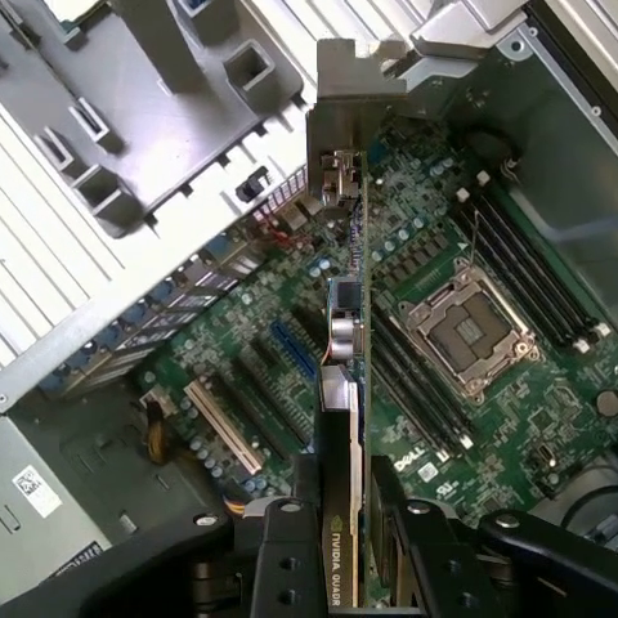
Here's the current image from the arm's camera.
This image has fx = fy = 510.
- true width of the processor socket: 3.0 inches.
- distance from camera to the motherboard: 15.7 inches.
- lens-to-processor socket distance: 15.6 inches.
